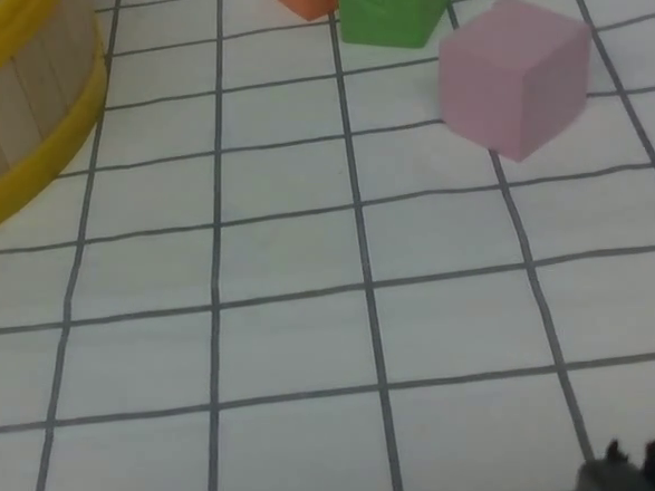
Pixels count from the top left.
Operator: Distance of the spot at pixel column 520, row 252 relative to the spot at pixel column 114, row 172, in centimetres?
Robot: The distance is about 14.9cm.
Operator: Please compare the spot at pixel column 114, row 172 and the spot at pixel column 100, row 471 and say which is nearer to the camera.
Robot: The spot at pixel column 100, row 471 is closer.
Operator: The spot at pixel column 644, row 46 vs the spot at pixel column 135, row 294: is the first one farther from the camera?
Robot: Yep.
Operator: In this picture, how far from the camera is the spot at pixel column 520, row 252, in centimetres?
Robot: Estimated at 30.9cm.
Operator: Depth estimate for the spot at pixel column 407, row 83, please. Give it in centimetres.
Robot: The depth is 38.0cm.
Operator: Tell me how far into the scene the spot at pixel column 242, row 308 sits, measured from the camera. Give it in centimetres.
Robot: 30.7cm from the camera.
